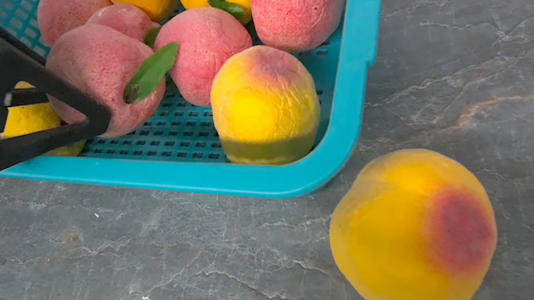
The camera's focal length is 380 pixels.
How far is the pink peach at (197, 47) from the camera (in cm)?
28.3
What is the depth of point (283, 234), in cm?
26.1
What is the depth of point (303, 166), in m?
0.170
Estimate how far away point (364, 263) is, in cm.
17.6
